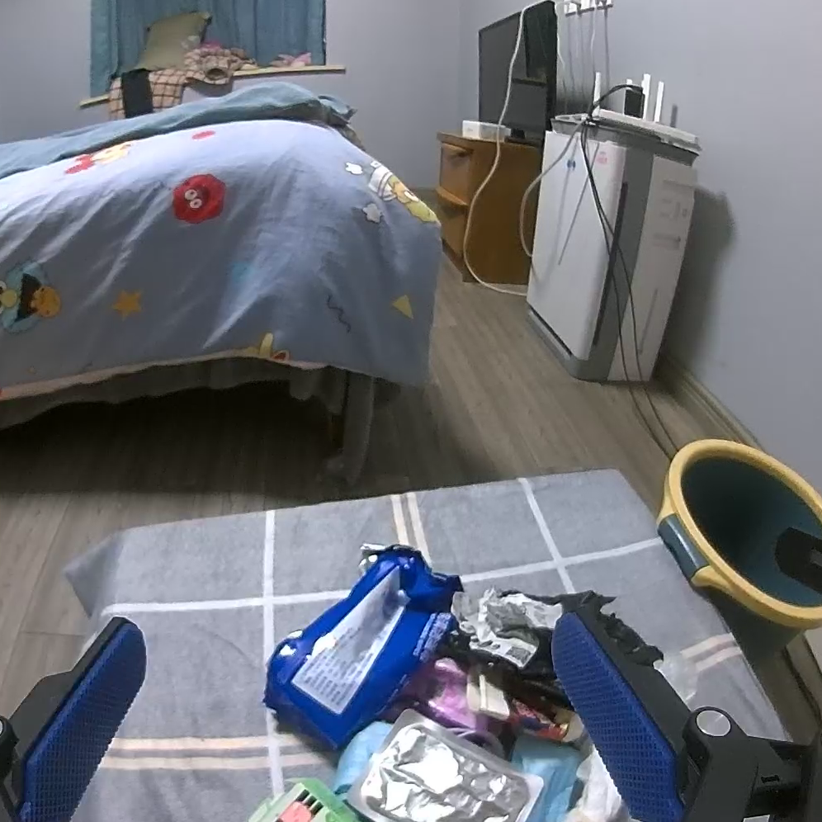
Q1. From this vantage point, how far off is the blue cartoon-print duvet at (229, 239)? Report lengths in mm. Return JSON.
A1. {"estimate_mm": 641}

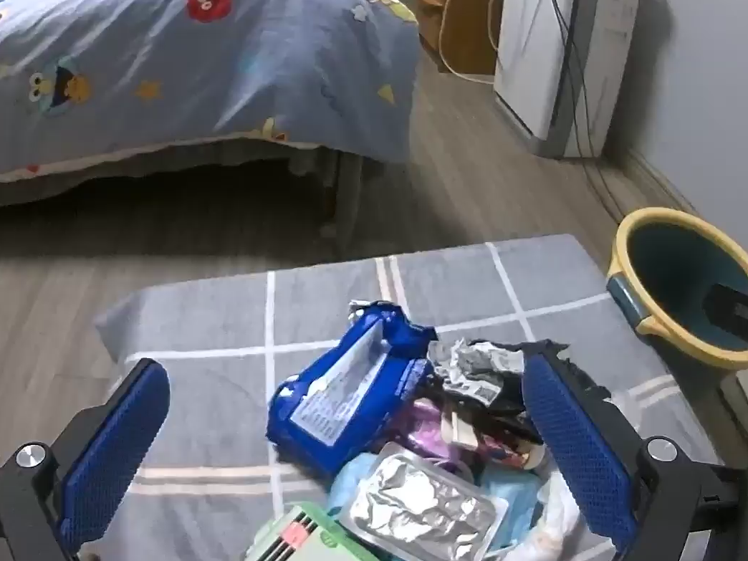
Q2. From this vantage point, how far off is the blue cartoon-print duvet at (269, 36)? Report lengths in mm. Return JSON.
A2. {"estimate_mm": 643}

